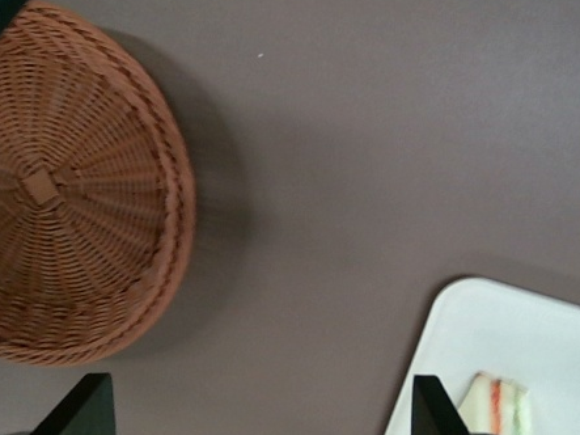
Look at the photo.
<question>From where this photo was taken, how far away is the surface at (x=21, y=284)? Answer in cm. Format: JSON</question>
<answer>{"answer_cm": 46.2}</answer>
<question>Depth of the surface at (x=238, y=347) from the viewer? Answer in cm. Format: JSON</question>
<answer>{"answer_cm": 46.1}</answer>
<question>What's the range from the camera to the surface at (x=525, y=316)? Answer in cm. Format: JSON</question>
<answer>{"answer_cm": 41.0}</answer>
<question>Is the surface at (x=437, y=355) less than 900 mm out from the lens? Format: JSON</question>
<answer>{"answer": true}</answer>
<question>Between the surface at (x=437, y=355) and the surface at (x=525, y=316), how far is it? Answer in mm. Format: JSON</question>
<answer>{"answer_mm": 79}</answer>
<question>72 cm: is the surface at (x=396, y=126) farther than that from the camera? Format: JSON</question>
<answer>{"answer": false}</answer>
